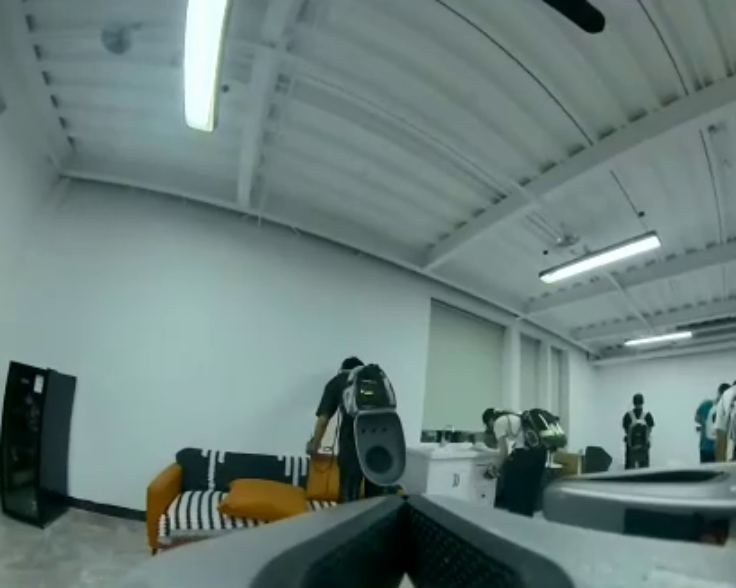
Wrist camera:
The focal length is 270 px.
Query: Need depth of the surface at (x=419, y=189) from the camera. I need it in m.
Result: Around 2.185 meters.
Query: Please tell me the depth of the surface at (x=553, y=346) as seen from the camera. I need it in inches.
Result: Around 157.9 inches.
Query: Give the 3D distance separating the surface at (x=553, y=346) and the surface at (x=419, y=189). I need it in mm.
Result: Around 3729 millimeters.
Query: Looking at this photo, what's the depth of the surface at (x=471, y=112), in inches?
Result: Around 59.3 inches.
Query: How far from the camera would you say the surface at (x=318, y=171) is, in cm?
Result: Around 216.3 centimeters.
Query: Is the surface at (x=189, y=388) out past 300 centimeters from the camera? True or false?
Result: False.
